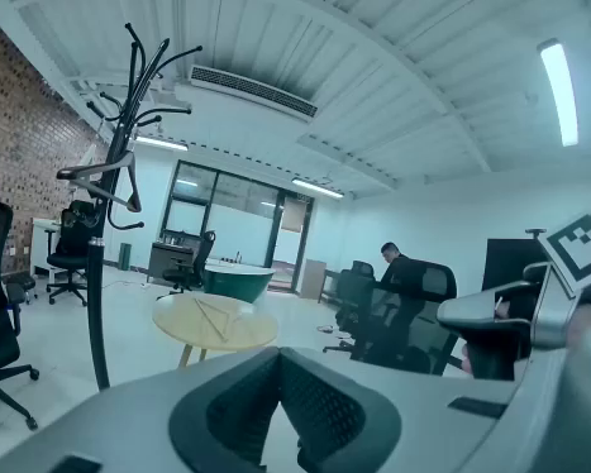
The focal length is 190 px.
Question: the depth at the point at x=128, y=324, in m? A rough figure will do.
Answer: The camera is 1.77m from the point at x=128, y=324.

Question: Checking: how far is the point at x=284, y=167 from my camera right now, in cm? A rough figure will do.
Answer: I'd say 524cm.

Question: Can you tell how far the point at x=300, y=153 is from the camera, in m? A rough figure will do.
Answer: 4.33m from the camera.

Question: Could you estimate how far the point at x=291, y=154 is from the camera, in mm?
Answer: Close to 4450mm.

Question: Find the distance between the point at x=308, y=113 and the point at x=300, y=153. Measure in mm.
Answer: I get 1943mm.

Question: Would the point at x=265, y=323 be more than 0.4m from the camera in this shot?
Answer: yes

